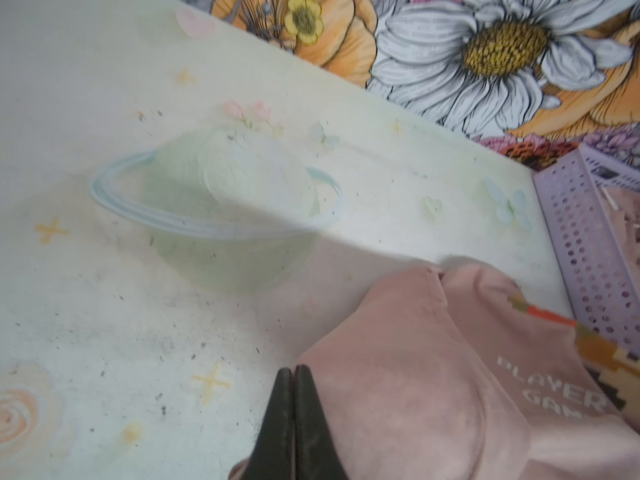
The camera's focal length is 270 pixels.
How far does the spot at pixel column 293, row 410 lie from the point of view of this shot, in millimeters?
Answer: 74
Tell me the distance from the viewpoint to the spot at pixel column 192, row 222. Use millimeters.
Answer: 266
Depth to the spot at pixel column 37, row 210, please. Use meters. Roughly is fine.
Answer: 0.21
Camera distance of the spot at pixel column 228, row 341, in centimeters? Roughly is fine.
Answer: 25
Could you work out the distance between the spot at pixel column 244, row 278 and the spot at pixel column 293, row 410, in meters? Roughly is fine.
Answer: 0.21
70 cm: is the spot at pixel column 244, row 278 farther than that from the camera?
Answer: no
